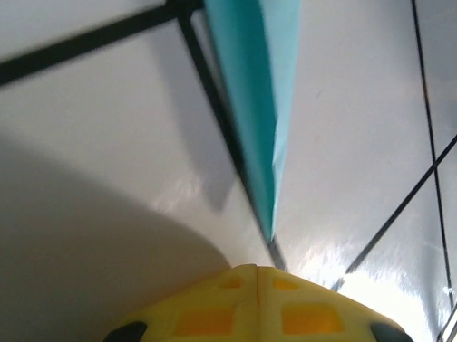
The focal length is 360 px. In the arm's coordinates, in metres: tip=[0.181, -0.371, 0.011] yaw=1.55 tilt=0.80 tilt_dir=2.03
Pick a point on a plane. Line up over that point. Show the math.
Plane: pixel (249, 44)
Spot straight below the gripper: (247, 282)
Error right in the picture ≈ -0.002 m
Error up in the picture ≈ 0.061 m
Picture right, in the arm's axes = (cos(yaw), sin(yaw)) = (cos(1.55), sin(1.55)) = (0.021, 1.000)
Picture up, in the arm's axes = (-sin(yaw), cos(yaw)) = (-1.000, 0.021)
Move = error right × picture right + error up × picture up = -0.002 × (0.021, 1.000) + 0.061 × (-1.000, 0.021) = (-0.061, -0.001) m
Goal = tip + move = (0.181, -0.371) + (-0.061, -0.001) = (0.120, -0.372) m
Distance to move = √((-0.061)² + (-0.001)²) = 0.061 m
Already lined up (within 0.02 m)? 0.061 ≥ 0.02, so no
